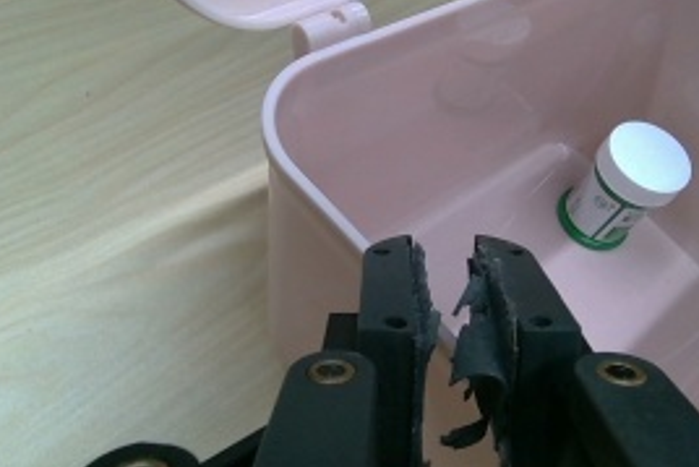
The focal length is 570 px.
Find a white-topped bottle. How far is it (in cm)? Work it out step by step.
Position in the image: (640, 176)
Opposite edges: (571, 235), (671, 135)
Span in pixels = √((671 - 571)² + (235 - 135)²) = 141 px
True span ≈ 6.5 cm
Depth = focal length · true span / span in pixels = 570 · 6.5 / 141 = 26.3 cm
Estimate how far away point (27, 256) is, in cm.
22.7
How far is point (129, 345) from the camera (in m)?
0.22
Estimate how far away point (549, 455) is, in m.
0.08
